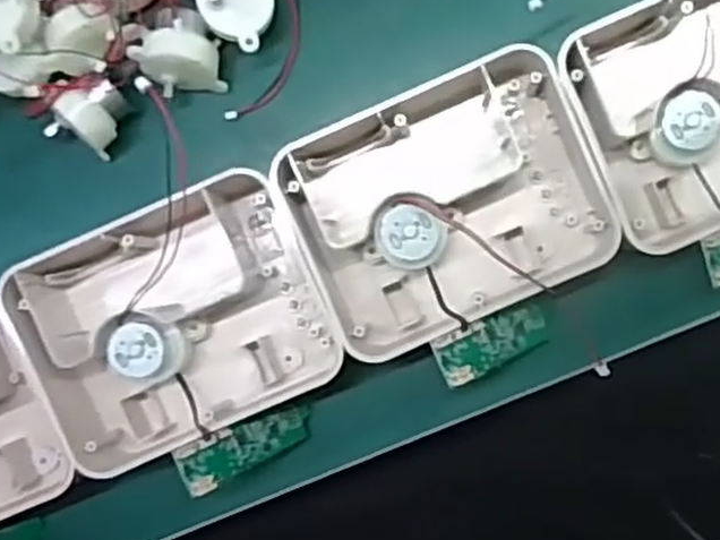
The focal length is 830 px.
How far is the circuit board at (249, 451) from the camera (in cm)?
37.0
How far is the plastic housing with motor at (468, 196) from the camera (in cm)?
36.2
